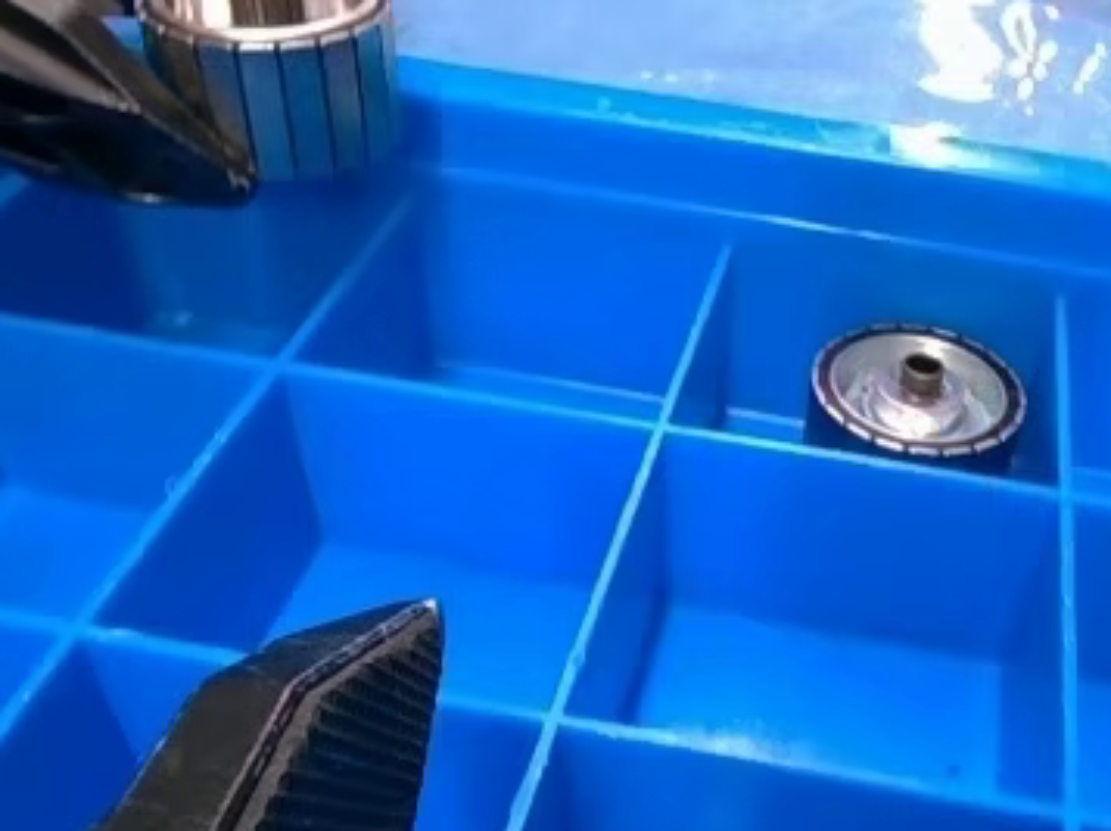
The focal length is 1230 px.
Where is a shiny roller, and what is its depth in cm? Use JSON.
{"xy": [275, 35], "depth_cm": 16.0}
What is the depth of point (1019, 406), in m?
0.180
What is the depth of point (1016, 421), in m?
0.177
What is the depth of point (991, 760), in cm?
16.7
